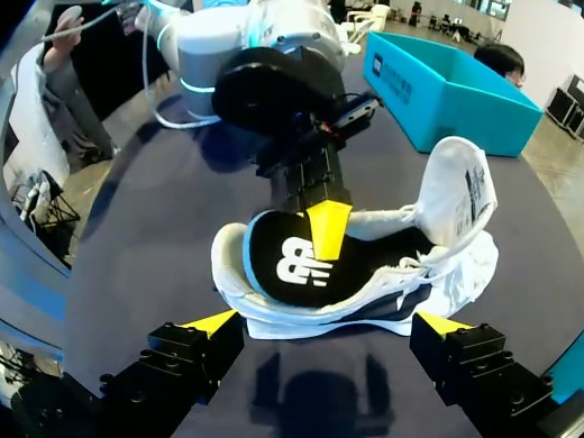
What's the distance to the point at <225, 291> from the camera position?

It's about 15 cm away.

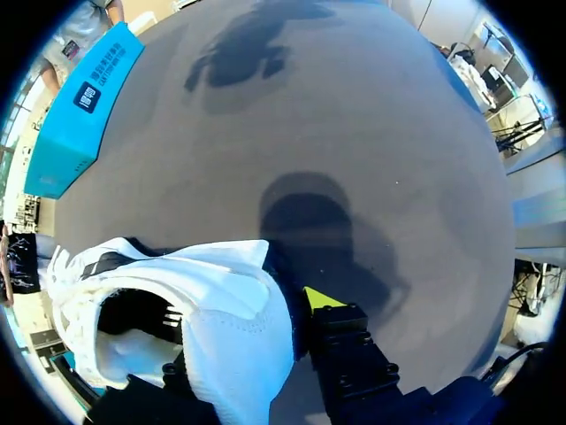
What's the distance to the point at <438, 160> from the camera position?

It's about 13 cm away.

